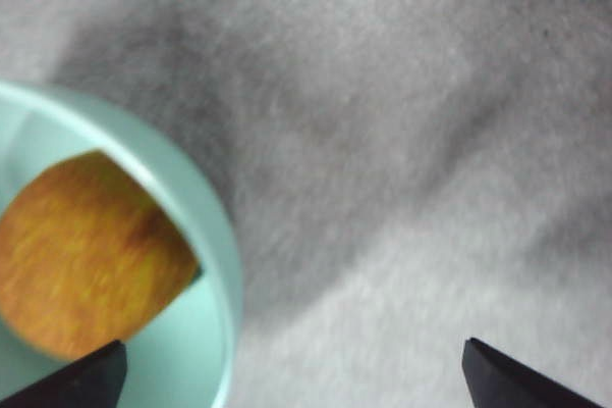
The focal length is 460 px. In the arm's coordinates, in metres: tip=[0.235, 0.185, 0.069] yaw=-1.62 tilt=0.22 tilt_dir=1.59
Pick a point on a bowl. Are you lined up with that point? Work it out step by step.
Bowl: at (22, 128)
Spot straight below the gripper: (324, 277)
Gap right in the picture ≈ -0.098 m
Gap up in the picture ≈ 0.051 m
Picture right, in the arm's axes = (cos(yaw), sin(yaw)) = (cos(-1.62), sin(-1.62)) = (-0.049, -0.999)
Picture up, in the arm's axes = (-sin(yaw), cos(yaw)) = (0.999, -0.049)
Move = gap right × picture right + gap up × picture up = -0.098 × (-0.049, -0.999) + 0.051 × (0.999, -0.049) = (0.056, 0.095) m
Goal = tip + move = (0.235, 0.185) + (0.056, 0.095) = (0.291, 0.280) m
Length of the move = √(0.056² + 0.095²) = 0.110 m
Lined up (within 0.02 m)? 0.110 ≥ 0.02, so no
